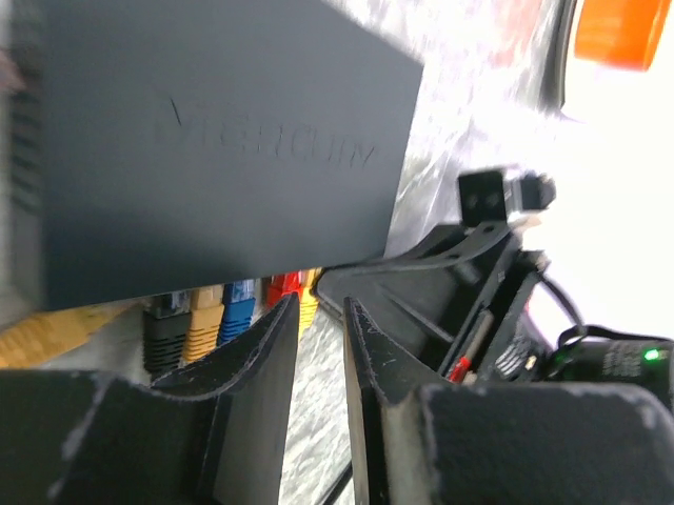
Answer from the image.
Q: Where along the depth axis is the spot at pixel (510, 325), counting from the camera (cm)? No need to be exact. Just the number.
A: 22
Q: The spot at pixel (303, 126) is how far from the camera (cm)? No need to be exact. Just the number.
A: 14
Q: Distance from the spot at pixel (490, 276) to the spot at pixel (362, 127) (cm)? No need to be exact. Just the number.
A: 11
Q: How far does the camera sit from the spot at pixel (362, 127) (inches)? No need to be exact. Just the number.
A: 7
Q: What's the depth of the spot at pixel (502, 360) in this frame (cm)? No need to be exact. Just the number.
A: 23
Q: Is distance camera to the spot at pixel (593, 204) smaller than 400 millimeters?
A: No.
